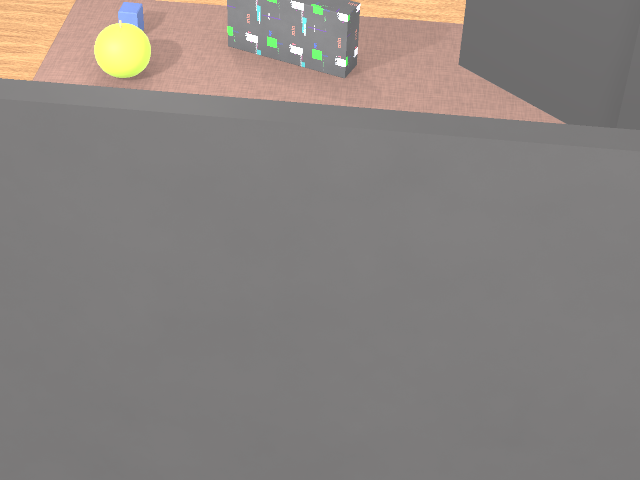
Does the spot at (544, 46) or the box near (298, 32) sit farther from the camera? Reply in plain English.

The box near (298, 32) is farther.

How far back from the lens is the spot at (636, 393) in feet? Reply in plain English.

Approximately 2.4 ft.

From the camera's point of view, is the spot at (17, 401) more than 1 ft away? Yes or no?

Yes.

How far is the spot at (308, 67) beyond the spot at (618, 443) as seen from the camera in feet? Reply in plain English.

by 2.6 ft

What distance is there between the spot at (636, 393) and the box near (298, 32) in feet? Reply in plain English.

About 2.9 ft apart.

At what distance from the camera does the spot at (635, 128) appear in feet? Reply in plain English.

Looks like 4.0 ft.

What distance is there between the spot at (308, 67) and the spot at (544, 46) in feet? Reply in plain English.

About 1.2 ft apart.

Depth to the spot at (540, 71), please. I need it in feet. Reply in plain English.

The depth is 4.3 ft.

